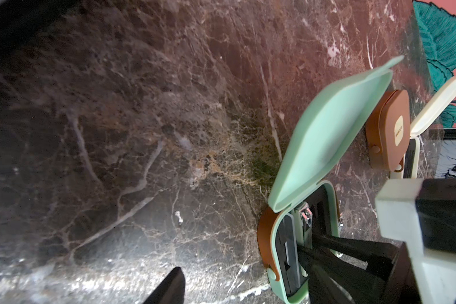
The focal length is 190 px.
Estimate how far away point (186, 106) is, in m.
0.133
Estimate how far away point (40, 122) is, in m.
0.092
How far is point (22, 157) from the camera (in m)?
0.090
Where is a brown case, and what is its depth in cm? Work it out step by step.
Location: (388, 122)
Endpoints: (387, 91), (387, 169)
Size in the image = 169 - 91 = 78 px
Physical size ≈ 11.8 cm
Depth = focal length * physical size / size in the image = 190 * 11.8 / 78 = 28.7 cm
